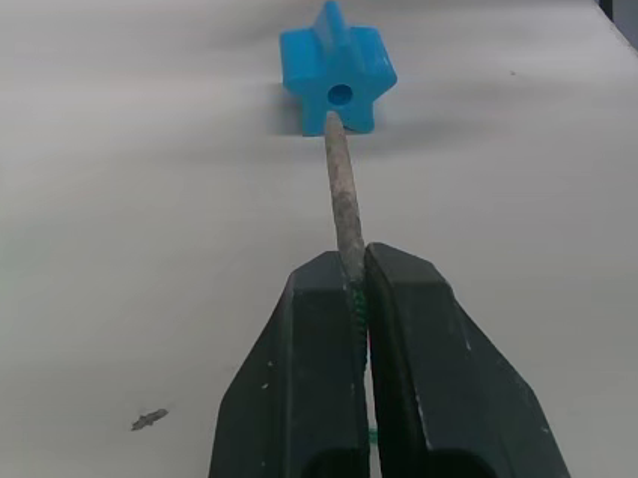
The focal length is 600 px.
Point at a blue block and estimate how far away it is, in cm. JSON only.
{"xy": [337, 68], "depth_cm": 17.2}
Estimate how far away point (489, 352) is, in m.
0.071
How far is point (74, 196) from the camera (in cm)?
16.7
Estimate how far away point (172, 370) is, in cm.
12.9
